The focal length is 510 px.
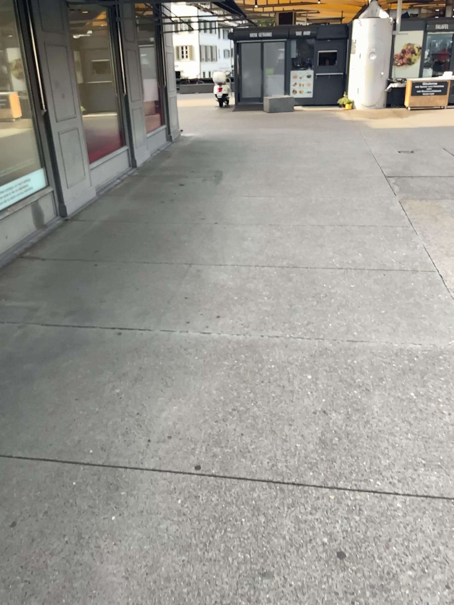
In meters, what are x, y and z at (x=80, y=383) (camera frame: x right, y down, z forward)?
(-0.73, 0.44, 2.55)

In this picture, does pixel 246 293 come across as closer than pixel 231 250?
Yes

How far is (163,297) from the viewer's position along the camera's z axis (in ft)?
11.3

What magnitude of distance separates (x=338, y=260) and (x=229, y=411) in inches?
81.9

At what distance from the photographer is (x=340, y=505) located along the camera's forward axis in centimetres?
180

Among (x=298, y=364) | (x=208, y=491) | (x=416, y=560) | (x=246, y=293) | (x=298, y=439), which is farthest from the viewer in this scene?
(x=246, y=293)

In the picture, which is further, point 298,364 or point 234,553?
point 298,364

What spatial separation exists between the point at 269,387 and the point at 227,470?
0.59 m

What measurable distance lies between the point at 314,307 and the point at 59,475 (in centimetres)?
189

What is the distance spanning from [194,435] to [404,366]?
1167 mm

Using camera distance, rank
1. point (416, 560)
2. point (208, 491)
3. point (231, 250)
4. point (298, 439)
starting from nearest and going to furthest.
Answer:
point (416, 560), point (208, 491), point (298, 439), point (231, 250)

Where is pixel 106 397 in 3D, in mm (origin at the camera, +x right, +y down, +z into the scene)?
(-574, 486, 2438)

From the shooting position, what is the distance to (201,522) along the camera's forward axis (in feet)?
5.73

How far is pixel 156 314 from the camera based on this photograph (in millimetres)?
3232

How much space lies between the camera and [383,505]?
1796 millimetres

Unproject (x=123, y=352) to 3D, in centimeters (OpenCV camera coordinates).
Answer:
(-57, 31, 282)

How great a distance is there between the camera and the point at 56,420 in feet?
7.47

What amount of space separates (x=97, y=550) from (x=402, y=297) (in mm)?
2474

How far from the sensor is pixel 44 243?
466 cm

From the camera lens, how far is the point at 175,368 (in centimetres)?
265

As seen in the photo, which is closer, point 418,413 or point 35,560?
point 35,560

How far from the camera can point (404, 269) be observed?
382 centimetres

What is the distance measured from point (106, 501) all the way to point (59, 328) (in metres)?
1.48
